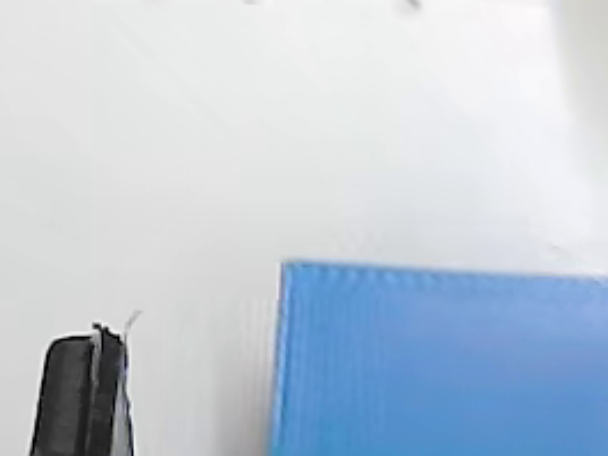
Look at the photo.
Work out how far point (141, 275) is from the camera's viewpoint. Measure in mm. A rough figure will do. 226 mm
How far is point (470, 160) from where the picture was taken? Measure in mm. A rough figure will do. 231 mm
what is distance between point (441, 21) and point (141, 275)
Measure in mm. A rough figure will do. 59 mm
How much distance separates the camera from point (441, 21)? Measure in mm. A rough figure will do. 238 mm
